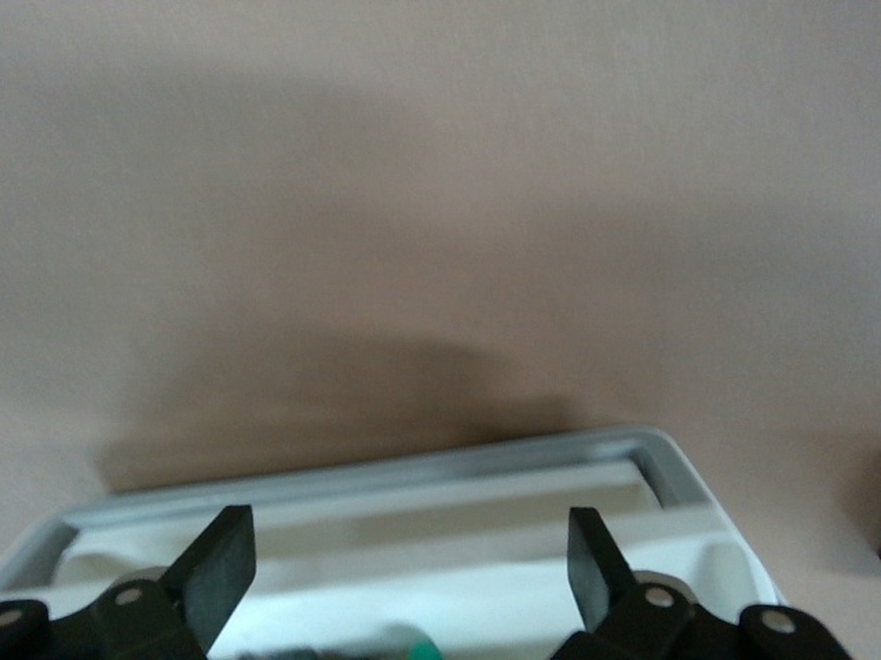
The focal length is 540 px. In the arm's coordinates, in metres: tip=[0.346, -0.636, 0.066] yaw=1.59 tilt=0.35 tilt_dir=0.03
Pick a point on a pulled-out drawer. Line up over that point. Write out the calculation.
Pulled-out drawer: pixel (413, 481)
Going straight down, the gripper lands at: (419, 403)
Gap right in the picture ≈ -0.003 m
Gap up in the picture ≈ -0.029 m
Picture right, in the arm's axes = (cos(yaw), sin(yaw)) = (cos(1.59), sin(1.59)) = (-0.019, 1.000)
Picture up, in the arm's axes = (-sin(yaw), cos(yaw)) = (-1.000, -0.019)
Move = gap right × picture right + gap up × picture up = -0.003 × (-0.019, 1.000) + (-0.029) × (-1.000, -0.019) = (0.029, -0.002) m
Goal = tip + move = (0.346, -0.636) + (0.029, -0.002) = (0.375, -0.638) m
Distance to move = √(0.029² + (-0.002)²) = 0.029 m
Lined up before the move (within 0.02 m)? 0.029 ≥ 0.02, so no
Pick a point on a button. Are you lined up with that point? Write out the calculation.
Button: pixel (399, 641)
Going straight down, the gripper lands at: (419, 403)
Gap right in the picture ≈ -0.010 m
Gap up in the picture ≈ -0.084 m
Picture right, in the arm's axes = (cos(yaw), sin(yaw)) = (cos(1.59), sin(1.59)) = (-0.019, 1.000)
Picture up, in the arm's axes = (-sin(yaw), cos(yaw)) = (-1.000, -0.019)
Move = gap right × picture right + gap up × picture up = -0.010 × (-0.019, 1.000) + (-0.084) × (-1.000, -0.019) = (0.084, -0.008) m
Goal = tip + move = (0.346, -0.636) + (0.084, -0.008) = (0.430, -0.644) m
Distance to move = √(0.084² + (-0.008)²) = 0.084 m
Lined up (within 0.02 m)? 0.084 ≥ 0.02, so no
